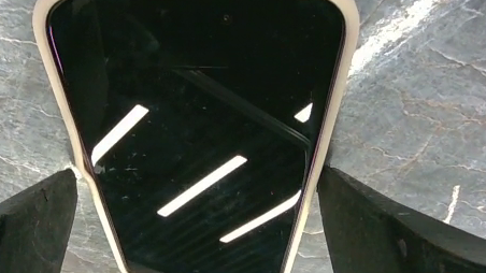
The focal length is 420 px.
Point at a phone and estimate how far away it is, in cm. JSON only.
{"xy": [200, 126], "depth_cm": 12.1}
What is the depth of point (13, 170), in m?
0.155
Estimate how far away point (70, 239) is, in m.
0.191
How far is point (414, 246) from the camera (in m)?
0.084
